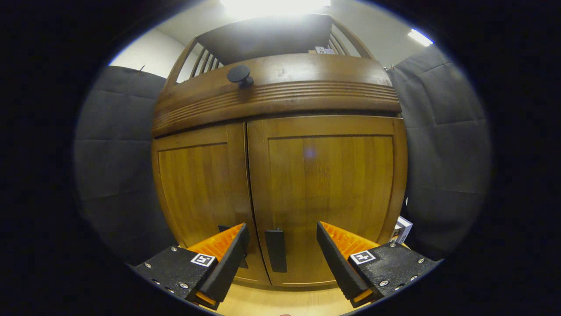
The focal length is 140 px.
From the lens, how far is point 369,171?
0.611 feet

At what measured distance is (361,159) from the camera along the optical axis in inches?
7.33

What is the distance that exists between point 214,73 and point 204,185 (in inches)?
10.09

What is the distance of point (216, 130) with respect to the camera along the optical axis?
0.213 meters

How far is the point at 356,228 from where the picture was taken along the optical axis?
19.9 centimetres

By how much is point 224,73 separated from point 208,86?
0.043m

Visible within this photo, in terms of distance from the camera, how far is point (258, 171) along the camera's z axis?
210 millimetres

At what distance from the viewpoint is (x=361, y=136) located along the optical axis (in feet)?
0.598

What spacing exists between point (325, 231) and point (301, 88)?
8.60 inches

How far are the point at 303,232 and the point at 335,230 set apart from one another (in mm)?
111

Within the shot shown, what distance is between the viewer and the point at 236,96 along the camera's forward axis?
204 mm

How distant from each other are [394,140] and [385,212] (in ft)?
0.472

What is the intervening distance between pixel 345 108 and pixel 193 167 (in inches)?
11.43

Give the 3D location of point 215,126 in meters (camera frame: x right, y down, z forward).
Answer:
(-0.116, -0.070, 0.218)

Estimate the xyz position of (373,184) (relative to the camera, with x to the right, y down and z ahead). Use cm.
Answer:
(14.7, 4.1, 18.7)

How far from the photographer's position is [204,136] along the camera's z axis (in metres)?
0.218

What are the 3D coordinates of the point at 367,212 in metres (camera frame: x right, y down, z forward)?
(0.147, 0.099, 0.193)

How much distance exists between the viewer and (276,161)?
0.204 m
